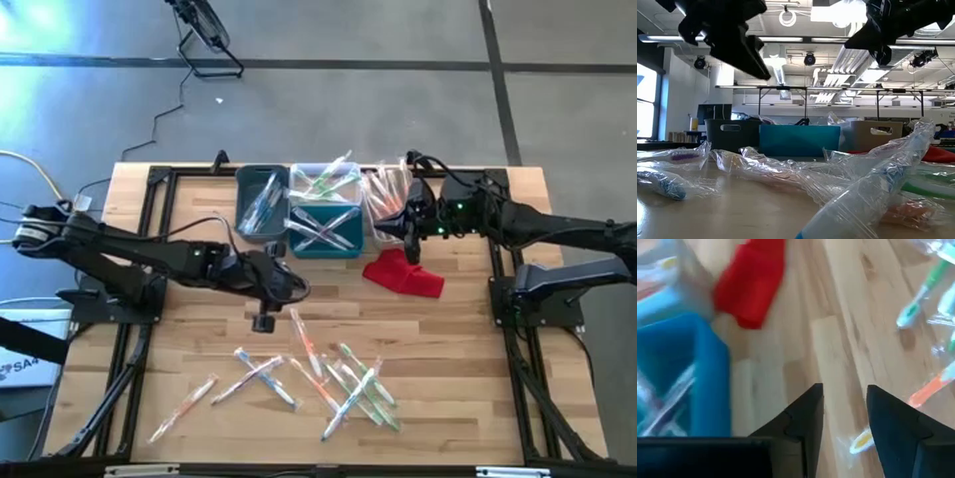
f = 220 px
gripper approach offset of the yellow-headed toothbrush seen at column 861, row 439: 0.081 meters
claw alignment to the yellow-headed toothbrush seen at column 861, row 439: 0.026 meters to the right / 0.095 meters down
